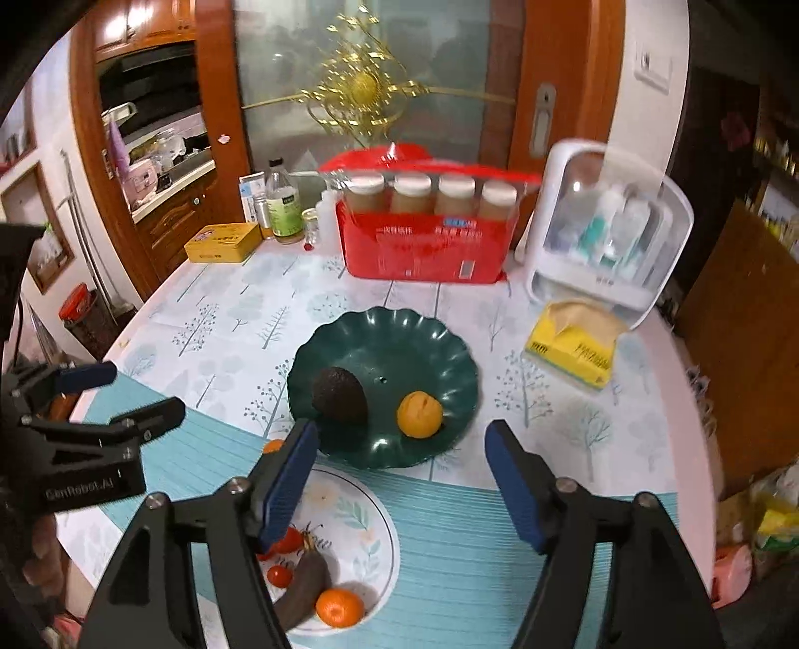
Ignoring the half of the frame that the yellow tissue pack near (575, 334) is missing from, which half remains to look at, right or left?
Answer: right
Would a gripper entering from the right border of the photo reach the yellow tissue pack sooner than one entering from the left border?
Answer: yes
